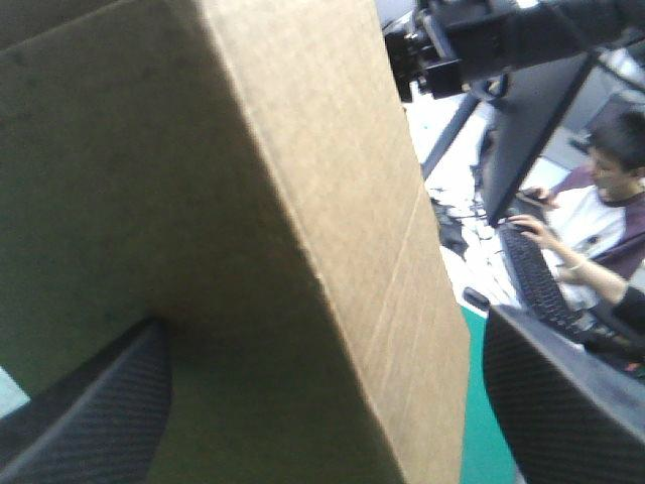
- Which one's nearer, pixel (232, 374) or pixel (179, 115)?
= pixel (179, 115)
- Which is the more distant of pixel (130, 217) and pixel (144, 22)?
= pixel (130, 217)
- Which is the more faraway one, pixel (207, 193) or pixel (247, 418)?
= pixel (247, 418)
